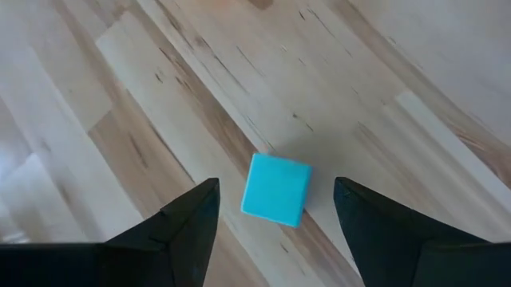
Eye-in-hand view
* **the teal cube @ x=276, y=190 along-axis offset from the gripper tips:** 0.6 in
